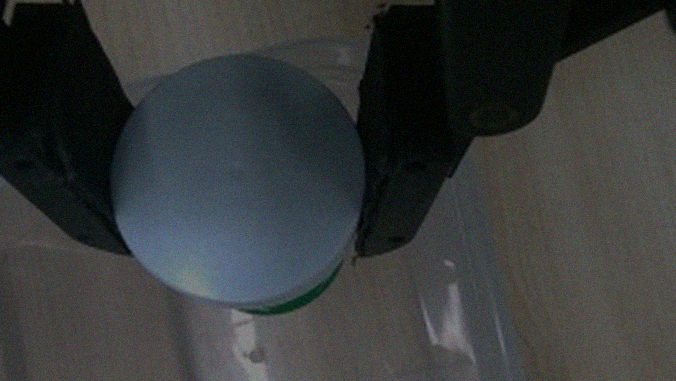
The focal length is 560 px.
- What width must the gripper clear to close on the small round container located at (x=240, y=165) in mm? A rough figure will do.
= 40
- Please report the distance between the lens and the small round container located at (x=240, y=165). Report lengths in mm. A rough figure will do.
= 86
